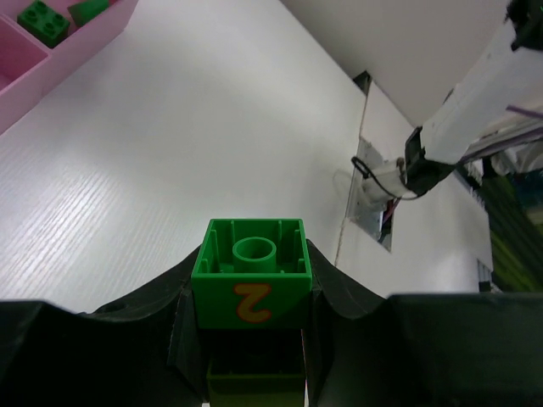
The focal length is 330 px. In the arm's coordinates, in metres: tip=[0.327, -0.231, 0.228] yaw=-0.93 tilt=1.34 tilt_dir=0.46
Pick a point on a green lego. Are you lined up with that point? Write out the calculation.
Green lego: pixel (251, 279)
Spot straight below the gripper: (127, 300)
Offset right in the picture ≈ -0.031 m (measured in the arm's xy plane; from this camera angle, the point appears right of the landing spot)
Offset up in the picture ≈ -0.025 m (measured in the arm's xy plane; from this camera angle, the point appears above the landing spot)
Picture right, in the arm's axes = (cos(yaw), sin(yaw)) = (cos(-0.93), sin(-0.93)) = (0.598, -0.802)
Picture up, in the arm's axes = (-sin(yaw), cos(yaw)) = (0.802, 0.598)
Move = offset right × picture right + offset up × picture up = -0.031 × (0.598, -0.802) + (-0.025) × (0.802, 0.598) = (-0.039, 0.010) m
New position = tip + move = (0.327, -0.231) + (-0.039, 0.010) = (0.288, -0.221) m
Length of the move = √((-0.039)² + 0.010²) = 0.040 m
Lined up (within 0.02 m)? 0.040 ≥ 0.02, so no
